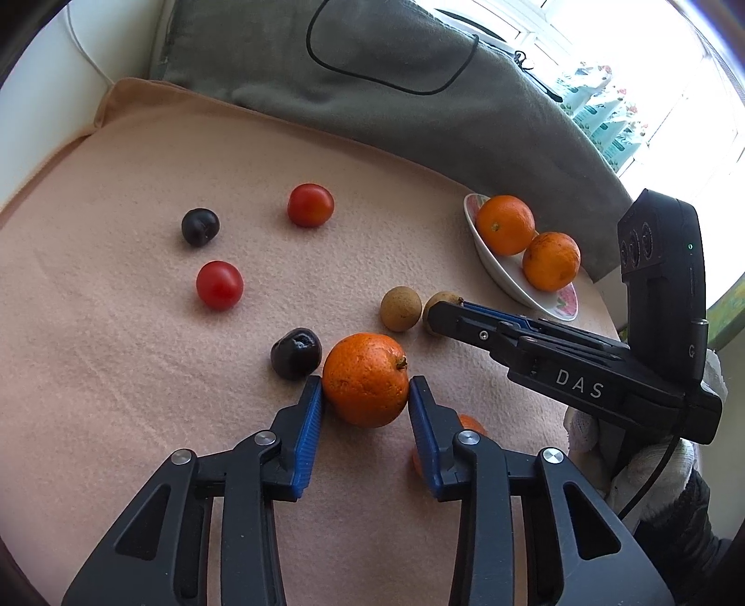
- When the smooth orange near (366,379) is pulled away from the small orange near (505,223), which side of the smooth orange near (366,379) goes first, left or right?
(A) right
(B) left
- (B)
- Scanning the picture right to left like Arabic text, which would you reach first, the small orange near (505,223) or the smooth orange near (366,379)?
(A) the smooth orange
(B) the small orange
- (B)
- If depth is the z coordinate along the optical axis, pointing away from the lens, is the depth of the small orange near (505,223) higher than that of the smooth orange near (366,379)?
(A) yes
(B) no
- (A)
